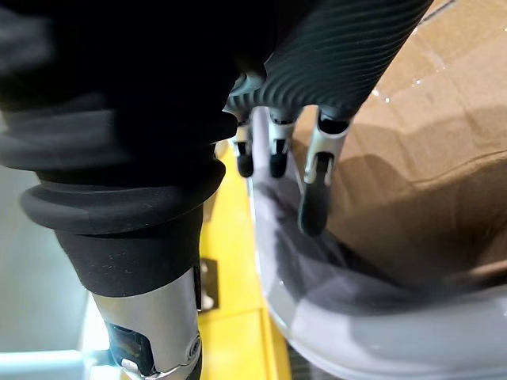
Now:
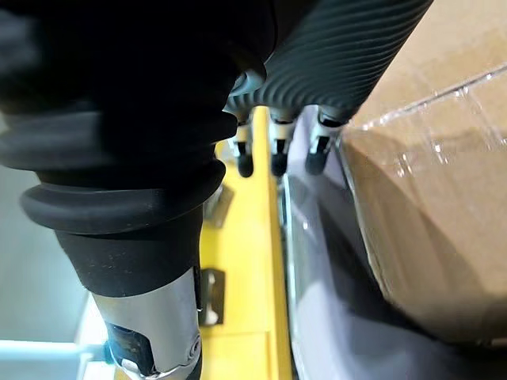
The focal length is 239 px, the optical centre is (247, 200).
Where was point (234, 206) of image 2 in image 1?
[219, 200]
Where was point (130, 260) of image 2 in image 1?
on the gripper
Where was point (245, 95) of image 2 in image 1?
on the gripper
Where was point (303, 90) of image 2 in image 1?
on the gripper
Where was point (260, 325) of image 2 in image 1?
[253, 304]
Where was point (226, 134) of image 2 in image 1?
on the gripper
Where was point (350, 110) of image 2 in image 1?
on the gripper
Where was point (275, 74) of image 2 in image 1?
on the gripper
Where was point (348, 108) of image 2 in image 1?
on the gripper
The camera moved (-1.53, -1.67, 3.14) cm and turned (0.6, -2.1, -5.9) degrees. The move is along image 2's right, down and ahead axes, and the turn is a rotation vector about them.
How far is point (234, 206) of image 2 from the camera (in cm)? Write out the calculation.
In image 1: (219, 200)
Lens distortion: small
Without the rotation = (219, 200) rotated by (-0.6, 2.1, 5.9) degrees = (228, 200)
Shift in x = 228 − 234 = -6 px, too small to triangulate
Depth by eye ≈ 56.7 cm
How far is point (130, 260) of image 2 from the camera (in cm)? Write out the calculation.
In image 1: it moves with the camera, so can't triangulate
Depth by eye ≈ 5.4 cm
